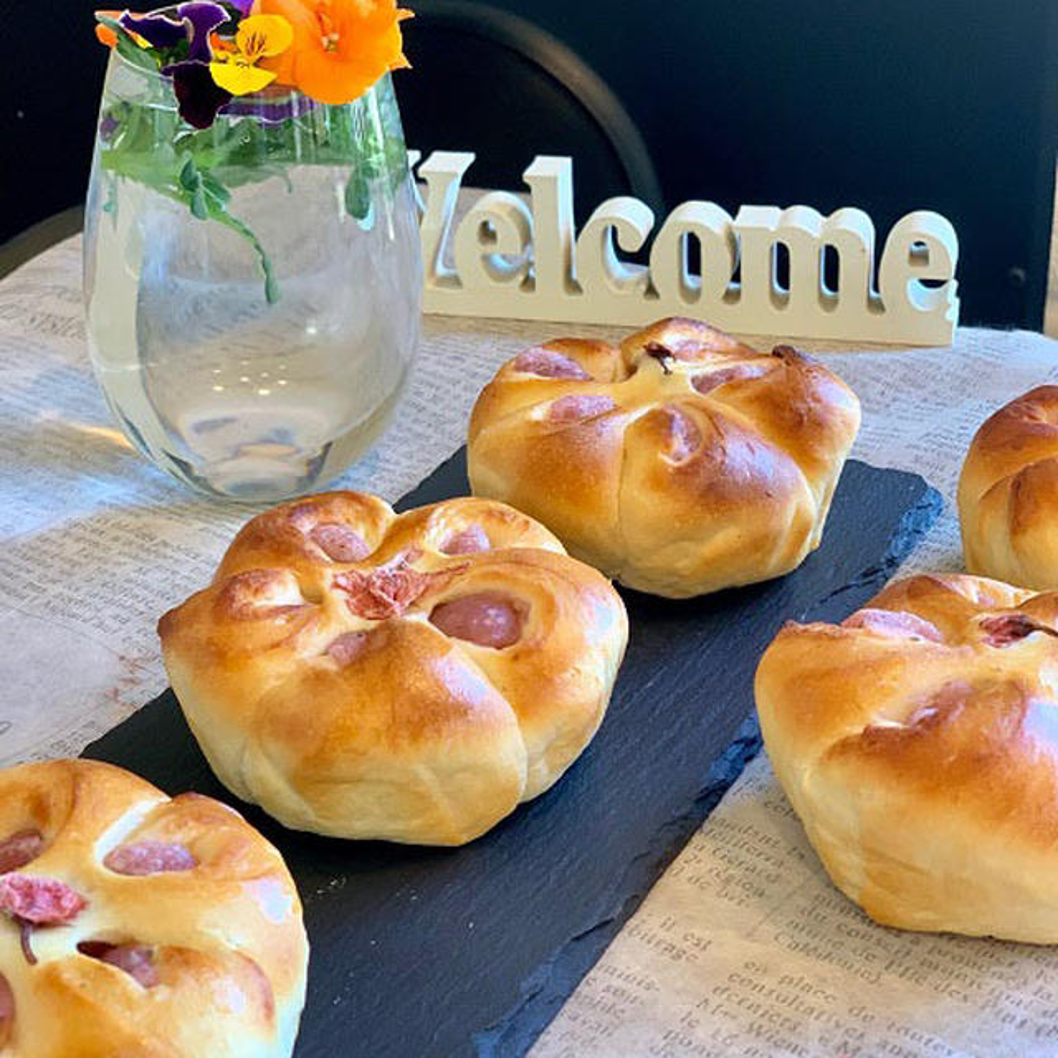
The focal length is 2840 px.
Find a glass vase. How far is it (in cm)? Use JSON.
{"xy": [250, 280], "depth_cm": 75.5}
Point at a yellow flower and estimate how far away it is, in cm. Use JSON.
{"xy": [250, 52], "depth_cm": 71.0}
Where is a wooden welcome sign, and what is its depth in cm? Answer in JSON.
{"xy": [723, 285], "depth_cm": 89.1}
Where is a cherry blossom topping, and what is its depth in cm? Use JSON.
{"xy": [386, 587], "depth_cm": 68.4}
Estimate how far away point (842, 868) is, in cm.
64.0
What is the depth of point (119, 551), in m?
0.796
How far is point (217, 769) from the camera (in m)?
0.681
